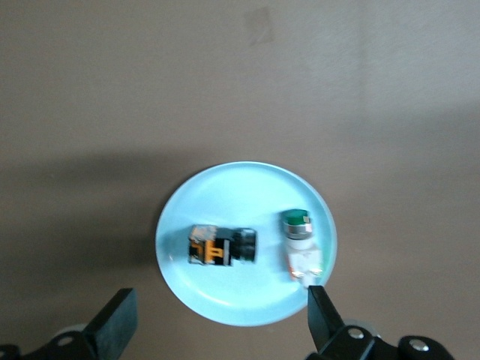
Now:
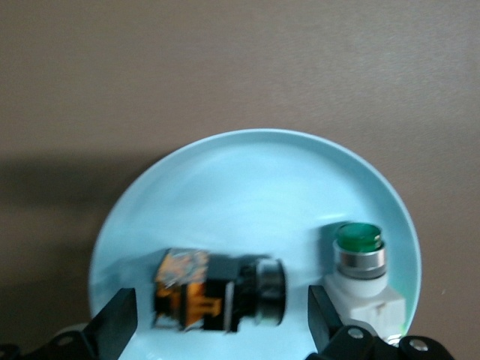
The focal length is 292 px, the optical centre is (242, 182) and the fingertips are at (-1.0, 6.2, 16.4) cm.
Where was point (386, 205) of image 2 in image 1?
[312, 200]
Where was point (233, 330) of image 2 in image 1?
[229, 265]
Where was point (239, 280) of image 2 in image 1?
[232, 239]
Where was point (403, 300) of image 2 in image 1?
[321, 250]
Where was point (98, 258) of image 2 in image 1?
[159, 229]
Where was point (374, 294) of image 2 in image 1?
[304, 247]
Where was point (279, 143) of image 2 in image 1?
[254, 167]
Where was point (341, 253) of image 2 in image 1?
[286, 226]
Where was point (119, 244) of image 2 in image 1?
[169, 221]
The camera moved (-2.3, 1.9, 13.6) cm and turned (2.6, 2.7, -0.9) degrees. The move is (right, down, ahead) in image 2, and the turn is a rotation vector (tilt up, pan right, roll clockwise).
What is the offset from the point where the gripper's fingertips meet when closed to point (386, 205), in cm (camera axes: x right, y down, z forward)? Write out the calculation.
Match in image 1: (312, 200)
Lens distortion: small
With the camera's turn undone = (312, 200) rotated by (-2.6, -2.7, 0.9) degrees = (297, 214)
Parallax in x = 297 - 386 = -89 px
Pixels from centre = 297 - 242 = 55 px
Depth = (focal length * move right - pixels from centre * move ahead) / parallax = (292 * (-2.3) - 55 * 13.6) / (-89) = (-671.6 - 748) / (-89) = -1419.6 / (-89) = 16.0 cm
Right of the camera = (x - centre x) * depth / focal length = (386 - 242) * 16.0 / 292 = 7.9 cm
Down from the camera = (y - centre y) * depth / focal length = (205 - 182) * 16.0 / 292 = 1.3 cm
Offset = (right, down, depth) - fingertips = (7.9, 1.3, 16.0) - (-1.0, 6.2, 16.4) = (8.9, -4.9, -0.4) cm
Would closing now pinch that exact spot? no
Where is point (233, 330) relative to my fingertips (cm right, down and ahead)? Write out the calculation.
Match in image 1: (229, 265)
Lens distortion: small
With the camera's turn undone = (229, 265) rotated by (-2.6, -2.7, 0.9) degrees = (213, 279)
Parallax in y = 279 - 330 = -51 px
Pixels from centre = 279 - 182 = 97 px
Depth = (focal length * move down - pixels from centre * move ahead) / parallax = (292 * 1.9 - 97 * 13.6) / (-51) = (554.8 - 1319.2) / (-51) = -764.4 / (-51) = 15.0 cm
Right of the camera = (x - centre x) * depth / focal length = (233 - 242) * 15.0 / 292 = -0.5 cm
Down from the camera = (y - centre y) * depth / focal length = (330 - 182) * 15.0 / 292 = 7.6 cm
Offset = (right, down, depth) - fingertips = (-0.5, 7.6, 15.0) - (-1.0, 6.2, 16.4) = (0.5, 1.4, -1.4) cm
Would closing now pinch that exact spot? maybe
